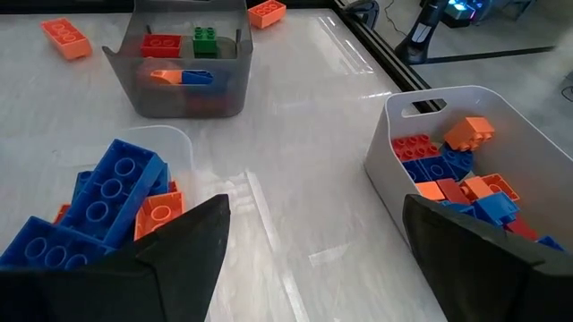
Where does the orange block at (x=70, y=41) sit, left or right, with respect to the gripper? My answer: left.
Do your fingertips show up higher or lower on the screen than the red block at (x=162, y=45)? The fingertips are lower in the image.
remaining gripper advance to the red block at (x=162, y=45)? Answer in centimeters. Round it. Around 30 cm forward.
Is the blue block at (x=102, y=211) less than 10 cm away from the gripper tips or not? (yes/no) No
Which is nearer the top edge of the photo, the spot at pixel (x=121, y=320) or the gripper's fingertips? The gripper's fingertips are closer to the top edge than the spot at pixel (x=121, y=320).
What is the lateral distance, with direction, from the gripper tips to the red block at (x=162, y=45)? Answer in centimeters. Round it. For the red block at (x=162, y=45): 17 cm left.
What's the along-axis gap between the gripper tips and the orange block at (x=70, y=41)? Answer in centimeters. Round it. Approximately 31 cm.
